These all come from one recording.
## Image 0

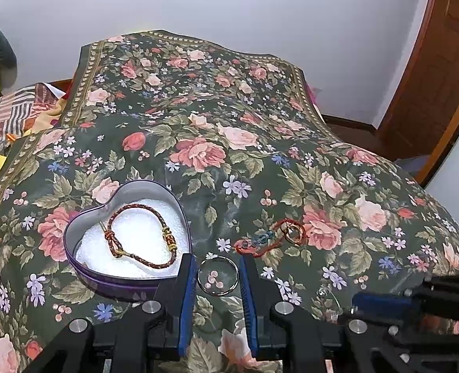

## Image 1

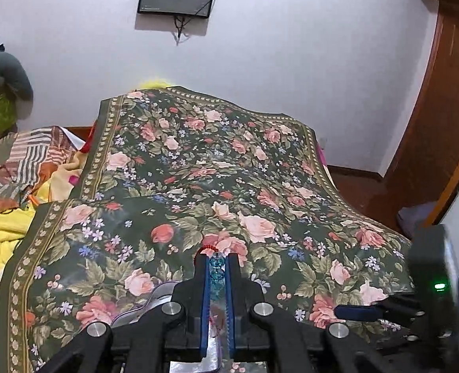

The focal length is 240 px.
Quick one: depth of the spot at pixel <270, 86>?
149.6 cm

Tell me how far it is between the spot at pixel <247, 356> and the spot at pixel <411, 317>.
19.9 cm

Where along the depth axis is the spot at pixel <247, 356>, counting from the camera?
6.4 cm

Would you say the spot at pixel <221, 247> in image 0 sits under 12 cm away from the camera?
no

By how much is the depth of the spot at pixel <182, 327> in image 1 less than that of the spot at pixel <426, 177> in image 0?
95.0 cm

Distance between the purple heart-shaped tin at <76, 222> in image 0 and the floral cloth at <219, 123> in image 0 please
23.1 cm

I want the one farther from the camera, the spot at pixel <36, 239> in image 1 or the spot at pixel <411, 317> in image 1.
the spot at pixel <36, 239> in image 1

